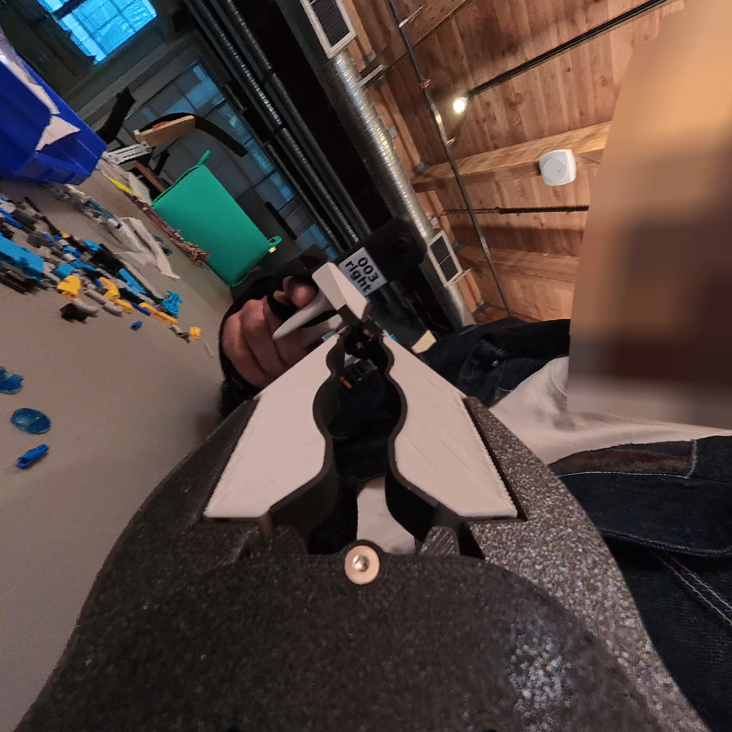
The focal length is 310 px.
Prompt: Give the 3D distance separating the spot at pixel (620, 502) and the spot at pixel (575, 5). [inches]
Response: 125.2

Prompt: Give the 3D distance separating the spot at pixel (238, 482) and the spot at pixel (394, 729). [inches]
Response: 1.9

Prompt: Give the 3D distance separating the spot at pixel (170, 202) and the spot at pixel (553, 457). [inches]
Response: 56.9

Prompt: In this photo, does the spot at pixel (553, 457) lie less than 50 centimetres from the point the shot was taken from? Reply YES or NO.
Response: YES

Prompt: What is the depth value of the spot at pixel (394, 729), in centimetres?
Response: 3.7

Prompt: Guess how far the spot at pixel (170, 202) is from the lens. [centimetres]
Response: 115.9

